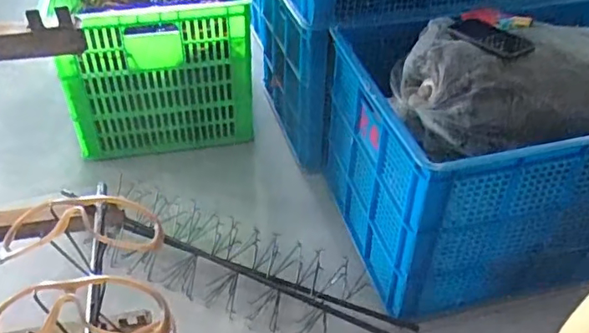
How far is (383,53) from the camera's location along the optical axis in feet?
4.153

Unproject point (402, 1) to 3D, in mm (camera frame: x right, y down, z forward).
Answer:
(238, -365, 1217)

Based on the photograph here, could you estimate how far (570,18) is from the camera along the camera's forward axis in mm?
1274

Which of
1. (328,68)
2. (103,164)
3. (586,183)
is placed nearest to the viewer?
(586,183)

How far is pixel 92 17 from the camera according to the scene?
118.3cm

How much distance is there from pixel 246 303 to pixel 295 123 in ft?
1.861

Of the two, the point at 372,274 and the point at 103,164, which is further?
the point at 103,164

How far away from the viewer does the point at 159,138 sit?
1440mm

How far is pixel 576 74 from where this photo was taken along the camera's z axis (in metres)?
0.943

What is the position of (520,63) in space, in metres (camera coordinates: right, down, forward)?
(0.372, -0.170, 0.911)

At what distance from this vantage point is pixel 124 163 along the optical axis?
4.509 feet

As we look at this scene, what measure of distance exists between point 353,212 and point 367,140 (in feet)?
0.597

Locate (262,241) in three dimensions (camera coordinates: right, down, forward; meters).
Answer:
(-0.066, 0.155, 1.141)

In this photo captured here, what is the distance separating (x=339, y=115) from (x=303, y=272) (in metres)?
0.321

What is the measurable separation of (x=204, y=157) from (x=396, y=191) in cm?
64.6

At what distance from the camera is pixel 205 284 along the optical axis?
1054 mm

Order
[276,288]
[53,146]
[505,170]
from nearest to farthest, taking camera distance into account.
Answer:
1. [505,170]
2. [276,288]
3. [53,146]

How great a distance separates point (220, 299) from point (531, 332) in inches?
23.35

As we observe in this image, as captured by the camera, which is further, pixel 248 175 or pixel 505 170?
pixel 248 175

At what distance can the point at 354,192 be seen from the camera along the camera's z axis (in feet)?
3.699

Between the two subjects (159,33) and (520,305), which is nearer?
(520,305)

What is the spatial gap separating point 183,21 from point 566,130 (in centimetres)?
82.9

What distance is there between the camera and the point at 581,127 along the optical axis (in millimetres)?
940
